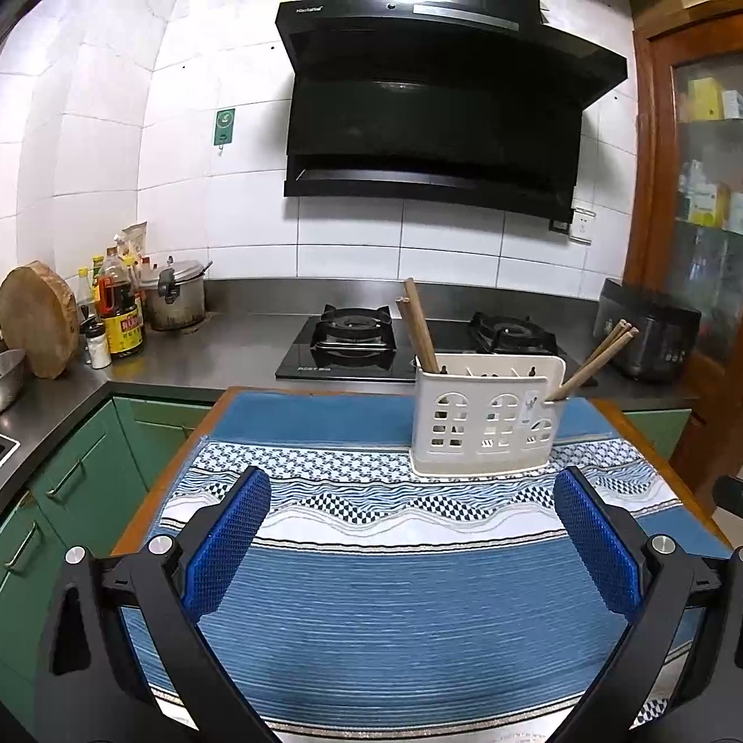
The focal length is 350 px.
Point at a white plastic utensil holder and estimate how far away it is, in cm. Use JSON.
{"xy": [483, 416], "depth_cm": 39.9}
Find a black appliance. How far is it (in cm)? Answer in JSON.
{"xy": [458, 102], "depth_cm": 79.7}
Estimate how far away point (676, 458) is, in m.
0.839
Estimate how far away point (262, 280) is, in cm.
104.3
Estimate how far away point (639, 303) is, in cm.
75.9
